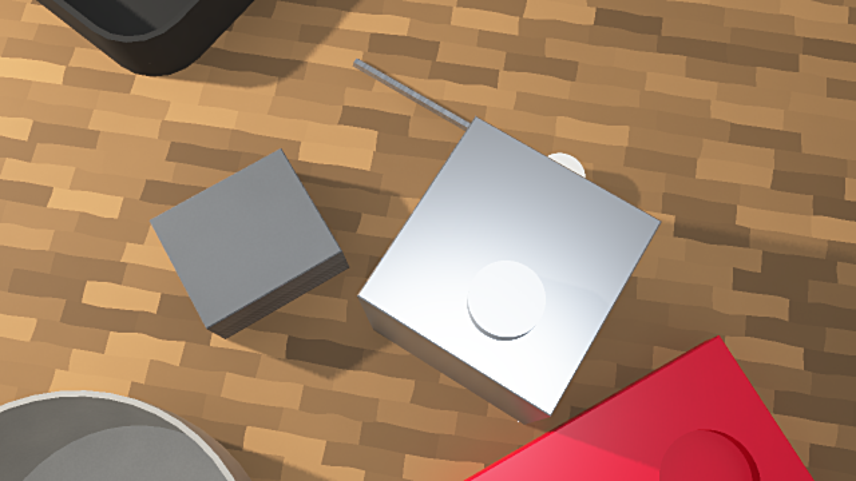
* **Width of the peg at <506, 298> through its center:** 2.2 cm
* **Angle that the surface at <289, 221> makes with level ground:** 0 deg
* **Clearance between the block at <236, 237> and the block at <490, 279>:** 2.1 cm
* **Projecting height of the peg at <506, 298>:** 0.9 cm
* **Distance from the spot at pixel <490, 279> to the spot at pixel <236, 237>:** 10.1 cm
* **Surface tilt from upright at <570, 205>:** 90 deg
